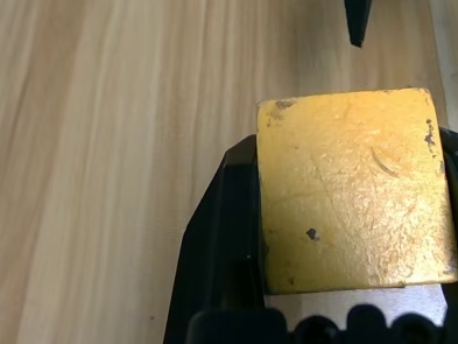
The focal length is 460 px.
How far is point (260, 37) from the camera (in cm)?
27.8
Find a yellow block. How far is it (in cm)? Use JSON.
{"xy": [357, 189], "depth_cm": 10.4}
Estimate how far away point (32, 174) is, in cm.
25.2
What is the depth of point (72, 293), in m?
0.227
